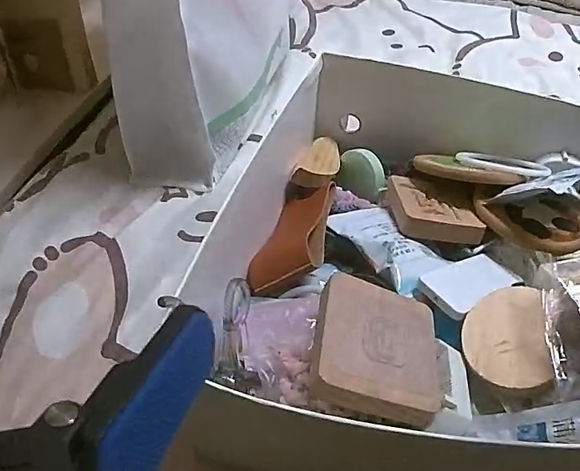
In terms of depth, which comes first from the camera: the surface at 338,404 or the surface at 418,223? The surface at 338,404.
What is the distance between the camera and the surface at 138,205? 0.423 m.
How far away from the viewer does the surface at 358,333 sit? 0.242 m.
Find which of the surface at 560,5 and the surface at 482,353 lies farther from the camera. The surface at 560,5.
Please tell me the depth of the surface at 311,440 as seen from the camera. 0.203 m.
